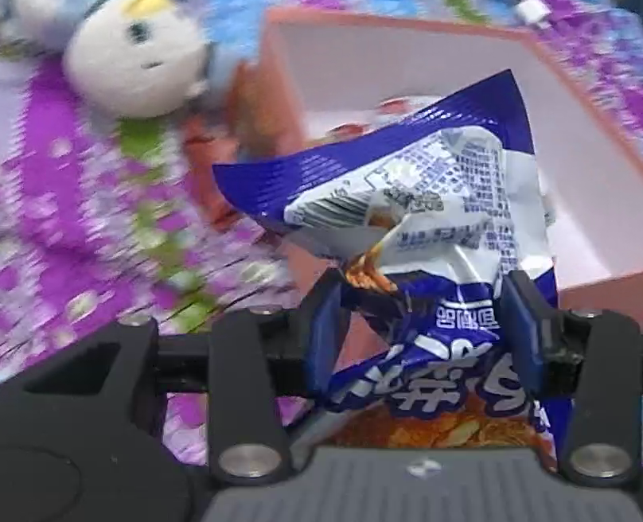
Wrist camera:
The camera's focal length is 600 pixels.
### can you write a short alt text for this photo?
a black gripper holds a shiny blue and white packet in front of an open pink box on a purple floral cloth.

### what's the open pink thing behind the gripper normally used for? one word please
storage

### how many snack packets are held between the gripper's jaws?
there is one snack packet between the jaws.

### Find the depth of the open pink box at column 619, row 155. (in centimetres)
50.0

